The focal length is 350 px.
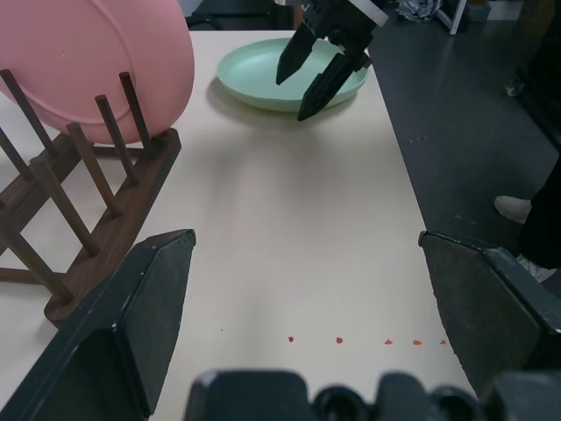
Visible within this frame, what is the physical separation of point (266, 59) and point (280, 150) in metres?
0.215

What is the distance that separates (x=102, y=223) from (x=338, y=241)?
17.7cm

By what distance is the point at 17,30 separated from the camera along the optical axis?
0.248m

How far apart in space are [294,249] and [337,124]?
17.9cm

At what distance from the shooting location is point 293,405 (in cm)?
4.6

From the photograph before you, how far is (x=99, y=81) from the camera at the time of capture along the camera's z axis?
272 mm

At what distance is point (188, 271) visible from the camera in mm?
98

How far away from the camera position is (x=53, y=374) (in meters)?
0.053

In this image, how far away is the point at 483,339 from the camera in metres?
0.074

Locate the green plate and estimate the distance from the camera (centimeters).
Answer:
(254, 75), 45.4 centimeters

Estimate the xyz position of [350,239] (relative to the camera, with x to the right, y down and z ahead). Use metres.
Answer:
(0.054, 0.020, 0.261)

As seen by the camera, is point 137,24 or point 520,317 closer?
point 520,317

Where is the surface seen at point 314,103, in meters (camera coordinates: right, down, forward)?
(0.033, -0.103, 0.322)

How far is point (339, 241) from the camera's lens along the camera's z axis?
260 millimetres

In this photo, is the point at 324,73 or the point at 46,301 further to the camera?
the point at 324,73

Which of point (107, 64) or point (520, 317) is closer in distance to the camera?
point (520, 317)

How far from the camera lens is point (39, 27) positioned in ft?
0.803
